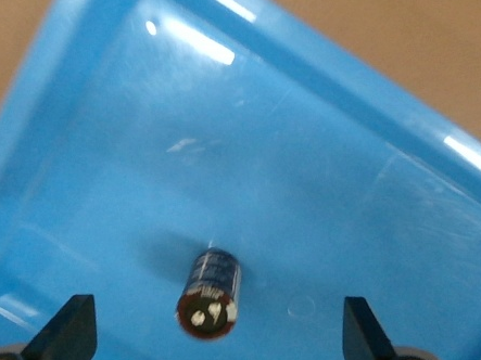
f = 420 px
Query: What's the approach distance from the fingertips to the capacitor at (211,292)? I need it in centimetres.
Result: 3.9 cm along the approach axis.
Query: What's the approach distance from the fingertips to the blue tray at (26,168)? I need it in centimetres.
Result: 6.9 cm along the approach axis.
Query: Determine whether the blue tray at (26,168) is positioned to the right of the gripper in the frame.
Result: nope
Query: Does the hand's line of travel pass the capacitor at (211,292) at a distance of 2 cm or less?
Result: yep
